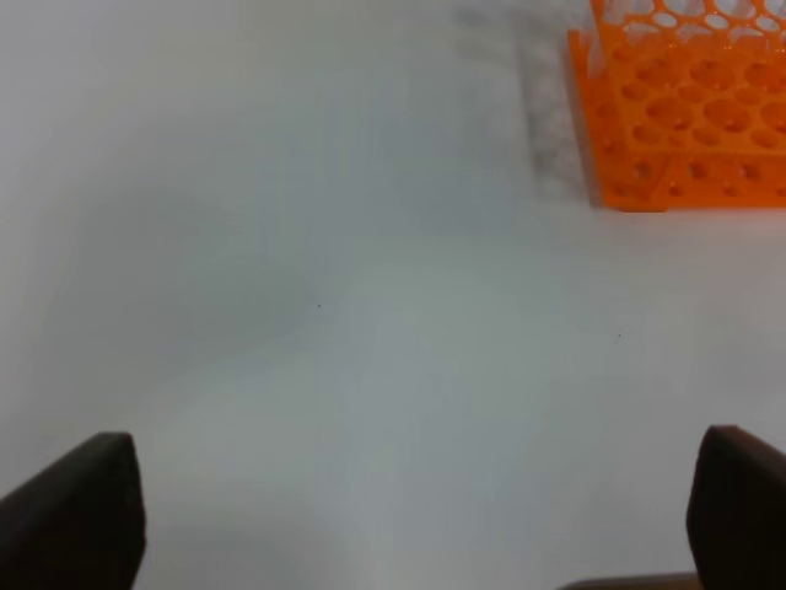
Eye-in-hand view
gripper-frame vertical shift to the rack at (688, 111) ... Up: 0.3 cm.
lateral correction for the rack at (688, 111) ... Right.
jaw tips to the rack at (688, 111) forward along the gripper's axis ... 34.8 cm.
